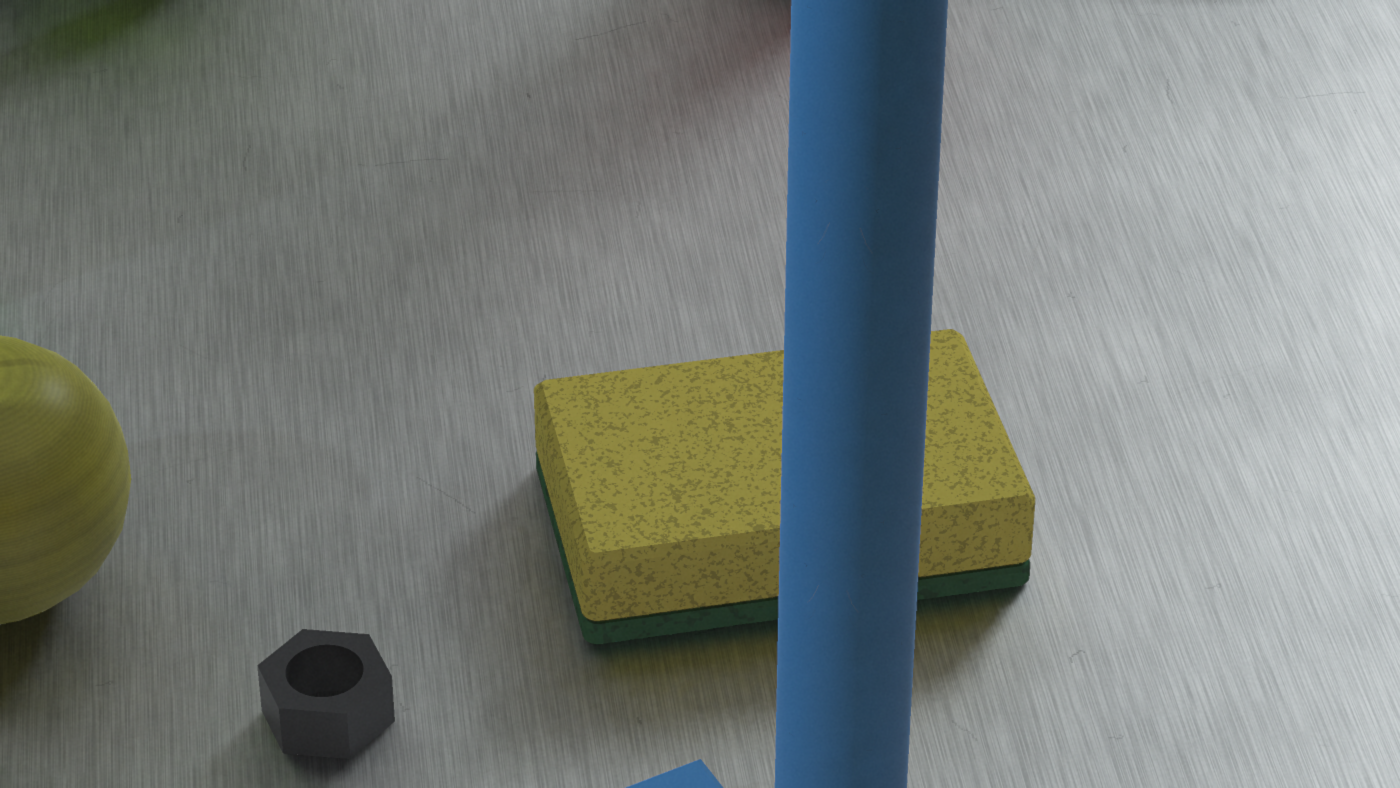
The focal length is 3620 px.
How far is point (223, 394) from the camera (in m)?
0.88
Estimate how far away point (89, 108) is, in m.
0.98
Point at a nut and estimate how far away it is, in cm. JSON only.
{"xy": [320, 672], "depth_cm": 79.4}
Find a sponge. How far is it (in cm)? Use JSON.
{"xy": [708, 491], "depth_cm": 81.1}
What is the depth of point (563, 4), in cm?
102.3
